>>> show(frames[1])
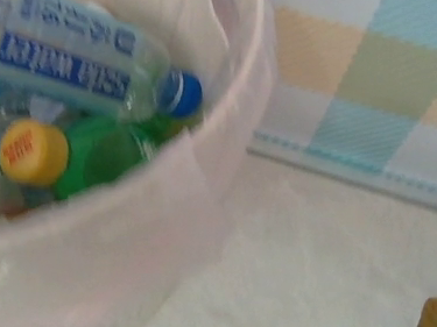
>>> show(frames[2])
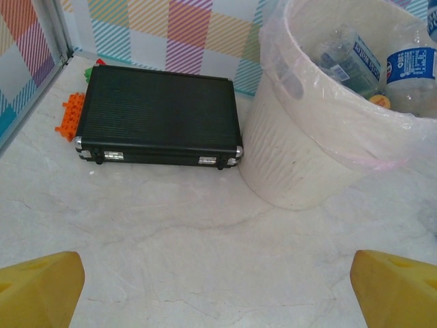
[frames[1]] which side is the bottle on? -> Left
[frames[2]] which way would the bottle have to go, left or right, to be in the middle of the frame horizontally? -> Left
